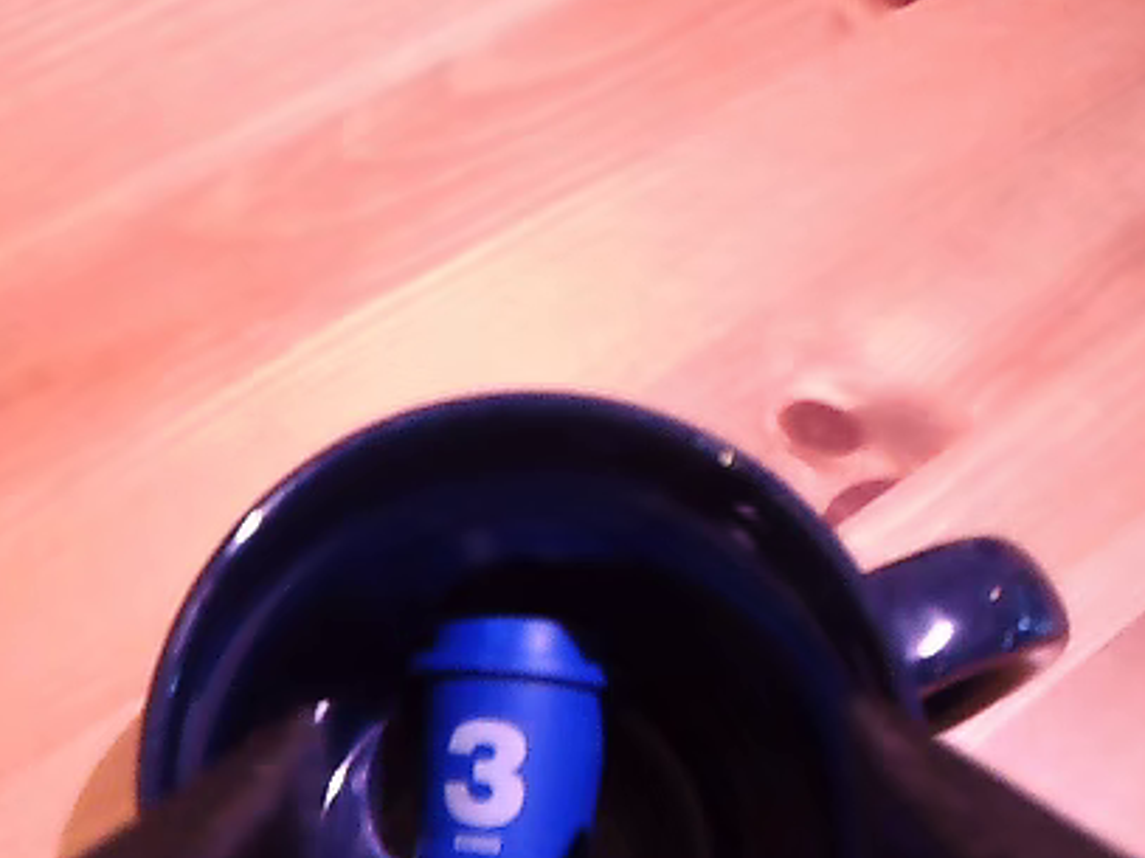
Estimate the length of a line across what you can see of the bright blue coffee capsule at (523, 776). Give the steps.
True size ~ 2.5 cm
Edges: (426, 776), (597, 776)
Size in pixels = 597 - 426 = 171 px
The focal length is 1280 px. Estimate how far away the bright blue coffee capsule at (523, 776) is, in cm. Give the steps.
Depth = focal length * true size / size in pixels = 1280 * 2.5 / 171 = 18.7 cm
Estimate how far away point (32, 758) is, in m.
0.215
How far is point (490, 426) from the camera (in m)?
0.147
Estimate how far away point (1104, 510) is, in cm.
24.8
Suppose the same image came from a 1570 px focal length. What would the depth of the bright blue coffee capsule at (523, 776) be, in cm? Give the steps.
Depth = focal length * true size / size in pixels = 1570 * 2.5 / 171 = 23.0 cm
